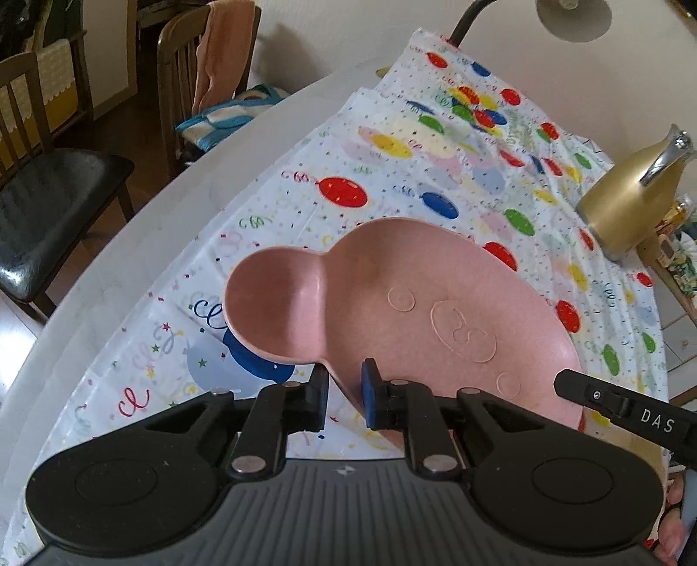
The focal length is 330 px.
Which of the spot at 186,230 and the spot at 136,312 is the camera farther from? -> The spot at 186,230
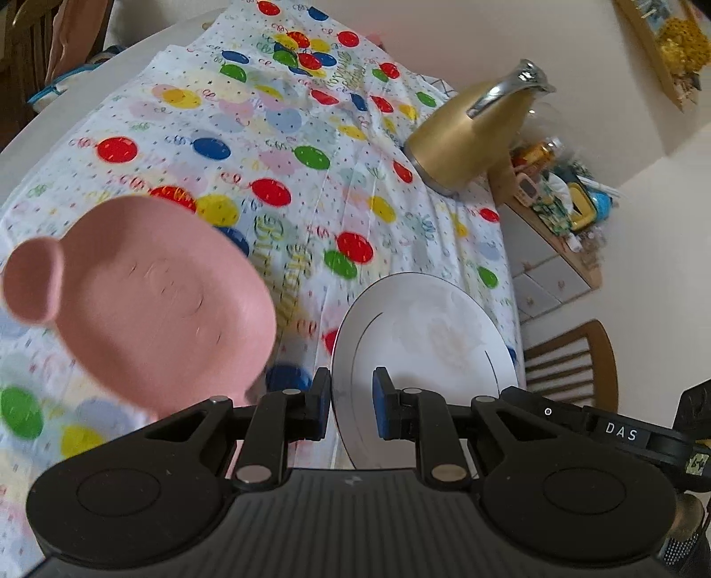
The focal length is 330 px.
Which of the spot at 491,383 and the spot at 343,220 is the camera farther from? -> The spot at 343,220
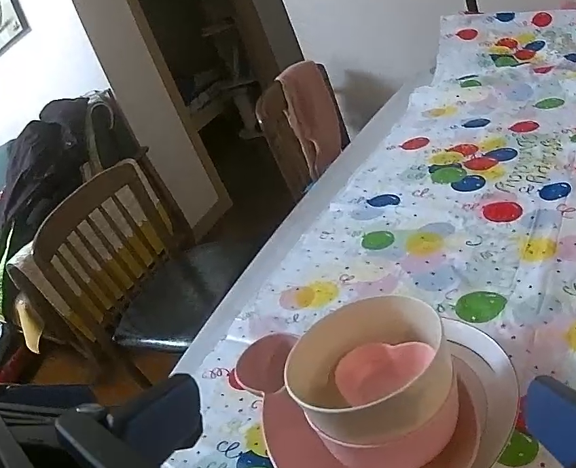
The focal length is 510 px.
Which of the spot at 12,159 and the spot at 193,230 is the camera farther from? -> The spot at 193,230
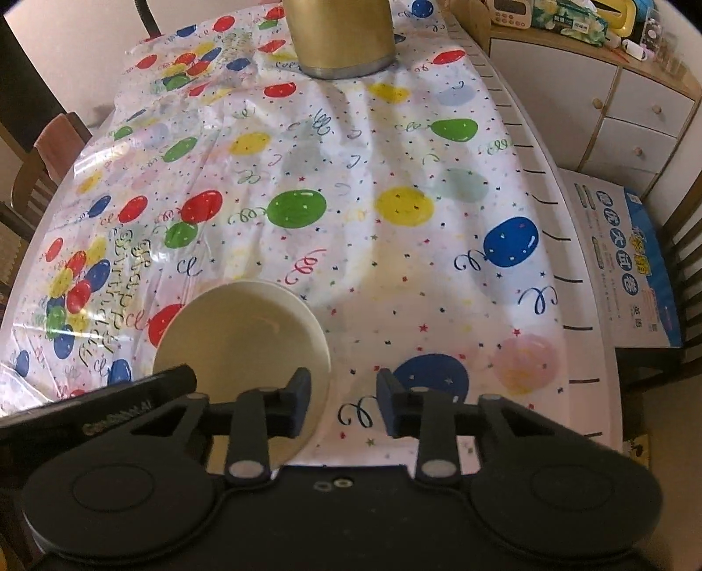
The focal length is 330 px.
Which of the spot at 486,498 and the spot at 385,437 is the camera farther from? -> The spot at 385,437
